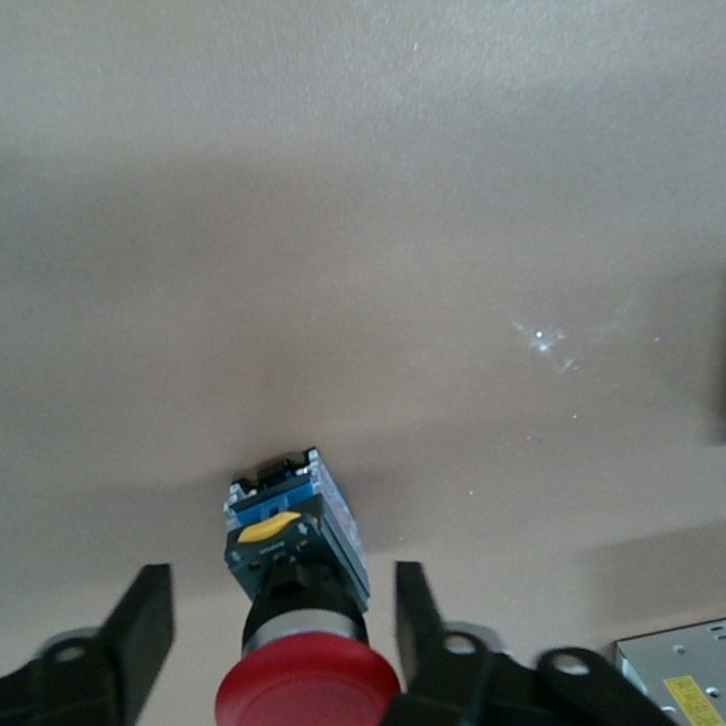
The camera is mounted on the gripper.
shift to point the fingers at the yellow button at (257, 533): left: 0.2 inches, up: 0.9 inches
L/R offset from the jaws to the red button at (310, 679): right: 0.3 inches
